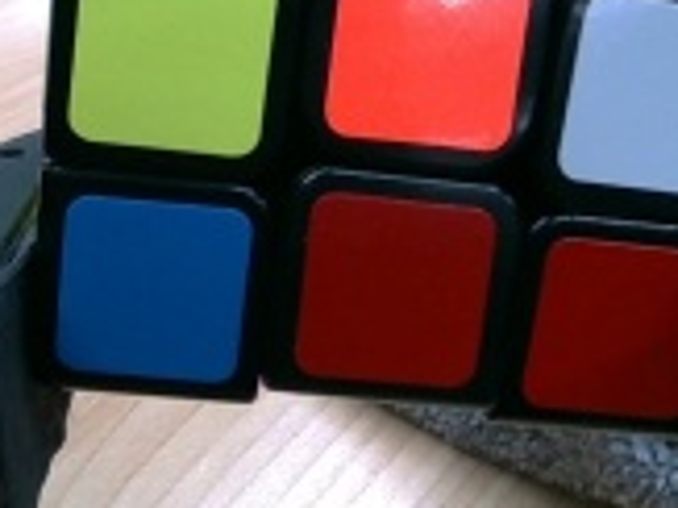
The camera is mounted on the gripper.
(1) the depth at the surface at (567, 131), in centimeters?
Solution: 7.9 cm
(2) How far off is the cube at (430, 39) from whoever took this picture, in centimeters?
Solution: 7.6 cm
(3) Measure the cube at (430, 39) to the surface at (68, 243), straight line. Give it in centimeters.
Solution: 3.6 cm
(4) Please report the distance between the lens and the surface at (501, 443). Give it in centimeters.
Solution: 21.1 cm
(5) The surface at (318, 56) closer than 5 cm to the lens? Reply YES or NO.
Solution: NO
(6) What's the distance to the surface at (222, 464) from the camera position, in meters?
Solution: 0.208 m
